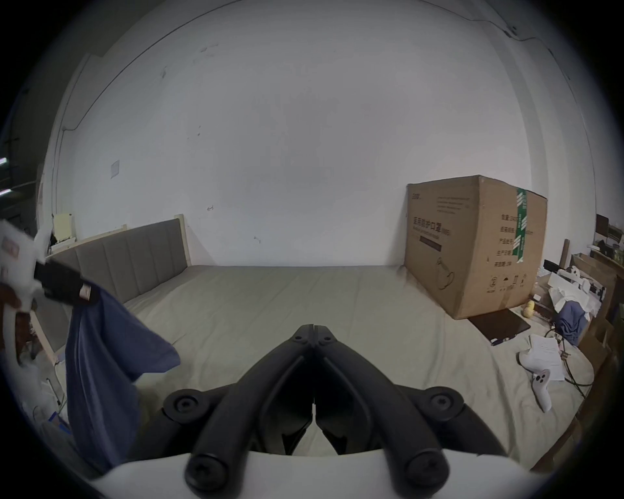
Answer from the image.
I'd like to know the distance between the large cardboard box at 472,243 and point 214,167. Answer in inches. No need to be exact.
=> 55 inches.
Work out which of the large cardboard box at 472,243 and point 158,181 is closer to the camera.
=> The large cardboard box at 472,243.
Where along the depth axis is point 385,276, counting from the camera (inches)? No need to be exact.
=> 36 inches.
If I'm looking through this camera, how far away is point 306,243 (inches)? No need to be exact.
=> 44 inches.
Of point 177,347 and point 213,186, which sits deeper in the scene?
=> Point 213,186.
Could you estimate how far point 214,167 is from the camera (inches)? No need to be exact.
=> 41 inches.
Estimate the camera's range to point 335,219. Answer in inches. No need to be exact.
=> 42 inches.
